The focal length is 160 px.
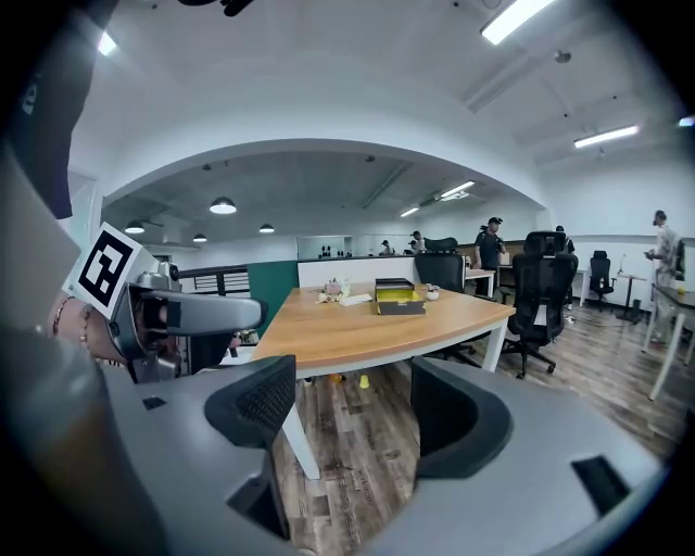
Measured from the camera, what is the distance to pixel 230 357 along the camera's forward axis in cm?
132.1

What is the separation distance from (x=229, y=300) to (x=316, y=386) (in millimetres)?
1364

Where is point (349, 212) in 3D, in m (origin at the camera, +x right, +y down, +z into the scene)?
(0.015, -2.223, 5.340)

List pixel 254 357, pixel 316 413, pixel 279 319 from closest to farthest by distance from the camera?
pixel 254 357
pixel 279 319
pixel 316 413

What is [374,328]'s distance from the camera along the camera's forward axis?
20.50 inches

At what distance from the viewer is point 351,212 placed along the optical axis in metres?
5.353

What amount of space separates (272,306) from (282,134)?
1595mm

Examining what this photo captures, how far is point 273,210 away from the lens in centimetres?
484.8

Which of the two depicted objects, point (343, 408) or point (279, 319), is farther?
point (343, 408)

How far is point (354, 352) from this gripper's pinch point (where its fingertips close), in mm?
313

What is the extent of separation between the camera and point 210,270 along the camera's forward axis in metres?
1.239

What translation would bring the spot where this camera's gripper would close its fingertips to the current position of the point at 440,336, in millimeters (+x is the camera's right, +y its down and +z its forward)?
(279, 120, 330)

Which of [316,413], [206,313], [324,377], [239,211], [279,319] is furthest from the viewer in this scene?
[239,211]

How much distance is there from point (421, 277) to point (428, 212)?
5168 millimetres

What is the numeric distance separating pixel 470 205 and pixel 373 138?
4.400 m

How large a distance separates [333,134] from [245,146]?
85.1cm

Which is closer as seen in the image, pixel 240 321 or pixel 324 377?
pixel 240 321

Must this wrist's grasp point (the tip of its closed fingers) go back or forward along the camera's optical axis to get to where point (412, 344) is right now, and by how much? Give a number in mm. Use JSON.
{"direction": "forward", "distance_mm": 310}

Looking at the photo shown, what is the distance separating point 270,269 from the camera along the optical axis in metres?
1.283

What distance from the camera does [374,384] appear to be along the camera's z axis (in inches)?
45.72

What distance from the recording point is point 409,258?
148.7cm

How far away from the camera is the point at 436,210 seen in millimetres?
5137

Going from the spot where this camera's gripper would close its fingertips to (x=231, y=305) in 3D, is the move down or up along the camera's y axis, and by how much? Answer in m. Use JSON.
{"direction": "up", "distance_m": 0.032}

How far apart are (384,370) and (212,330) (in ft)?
4.999

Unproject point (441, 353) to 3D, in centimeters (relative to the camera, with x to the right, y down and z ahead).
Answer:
(85.2, 69.6, 131.9)

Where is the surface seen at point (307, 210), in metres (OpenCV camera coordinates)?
(-1.333, -2.218, 5.067)

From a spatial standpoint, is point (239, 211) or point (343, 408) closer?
point (343, 408)
